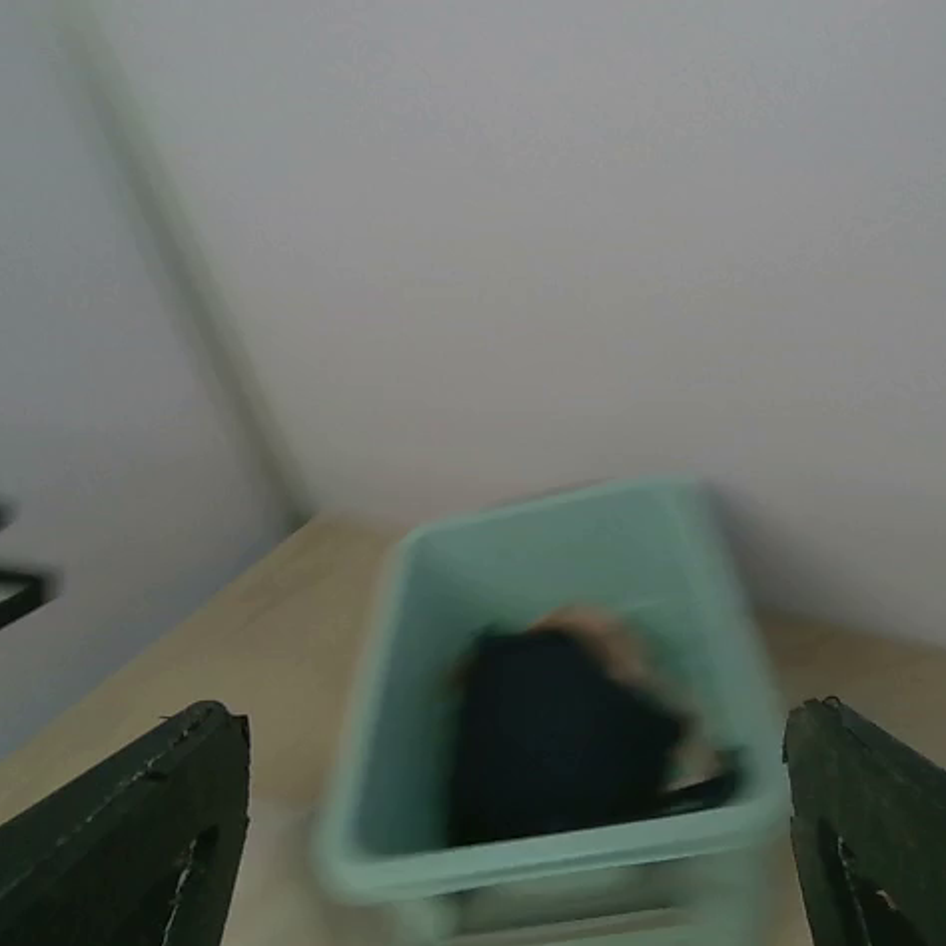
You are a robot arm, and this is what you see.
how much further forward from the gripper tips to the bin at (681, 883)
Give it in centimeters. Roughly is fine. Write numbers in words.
sixteen centimetres

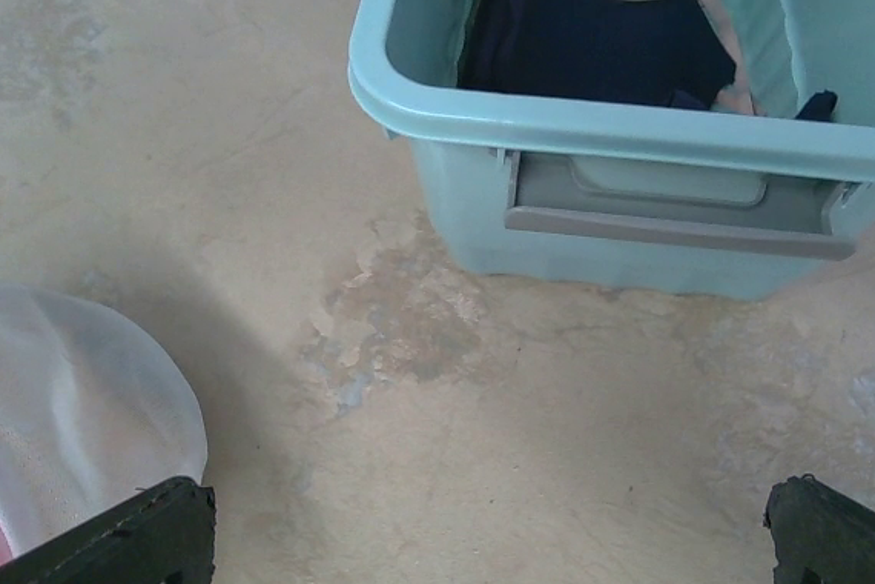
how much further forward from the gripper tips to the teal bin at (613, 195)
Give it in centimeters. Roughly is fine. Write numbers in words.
twelve centimetres

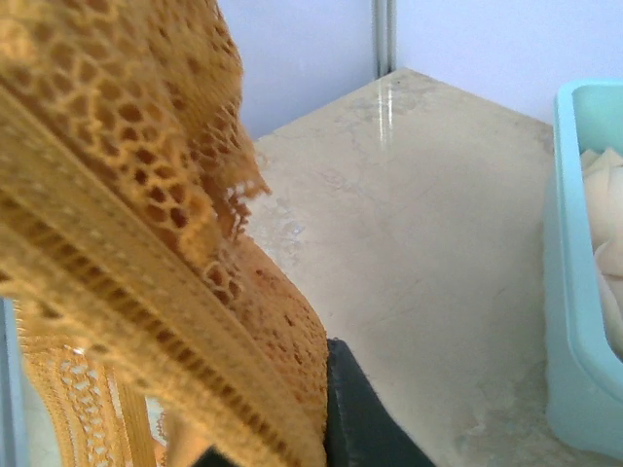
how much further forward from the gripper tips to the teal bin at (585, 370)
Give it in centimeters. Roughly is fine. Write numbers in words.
six centimetres

